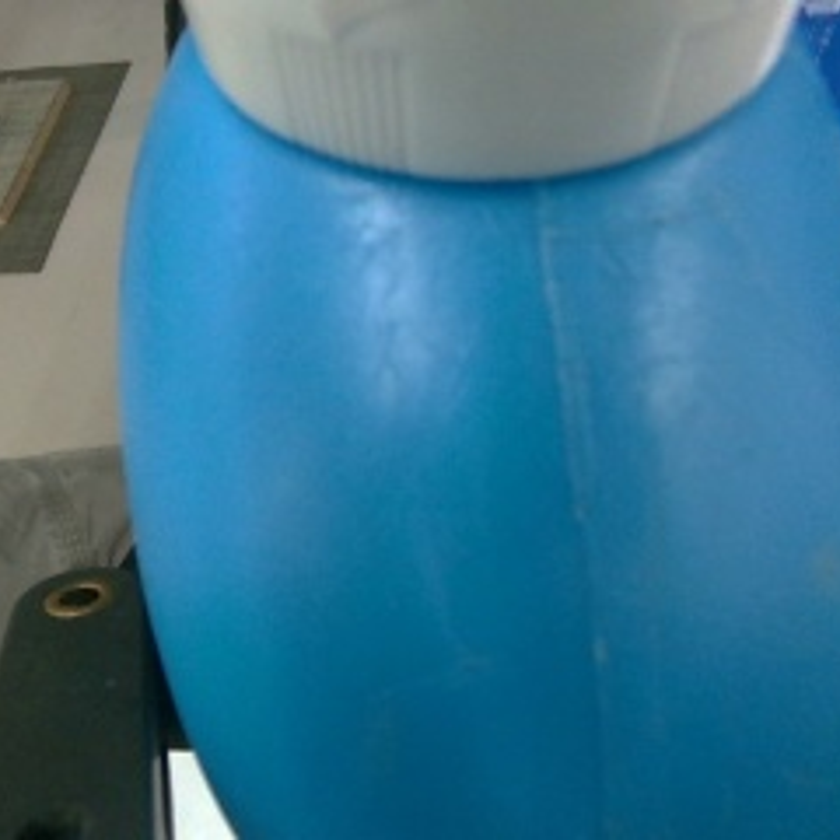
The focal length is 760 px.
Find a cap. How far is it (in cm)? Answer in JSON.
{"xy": [498, 82], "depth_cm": 4.8}
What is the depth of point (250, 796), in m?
0.061
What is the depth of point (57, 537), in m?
0.411
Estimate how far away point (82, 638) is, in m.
0.074
